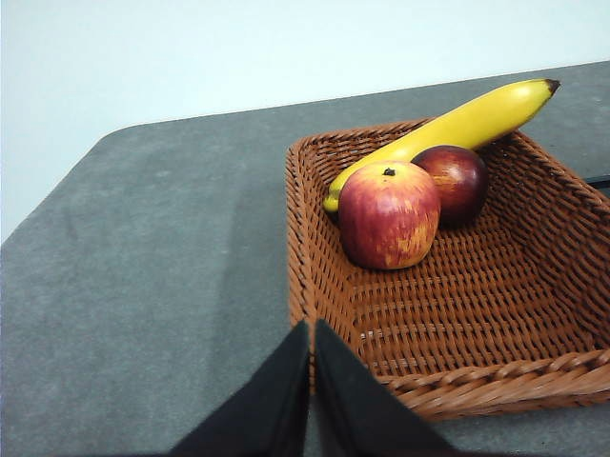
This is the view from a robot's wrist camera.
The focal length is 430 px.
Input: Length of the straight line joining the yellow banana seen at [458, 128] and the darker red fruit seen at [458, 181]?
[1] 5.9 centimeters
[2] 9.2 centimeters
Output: 1
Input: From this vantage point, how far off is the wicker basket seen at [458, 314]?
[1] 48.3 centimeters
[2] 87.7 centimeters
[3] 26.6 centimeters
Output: 3
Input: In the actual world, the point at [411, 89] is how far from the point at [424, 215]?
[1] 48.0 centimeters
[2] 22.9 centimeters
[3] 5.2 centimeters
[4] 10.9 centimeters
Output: 1
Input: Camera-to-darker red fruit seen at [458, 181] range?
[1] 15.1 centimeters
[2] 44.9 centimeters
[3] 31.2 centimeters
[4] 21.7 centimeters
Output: 3
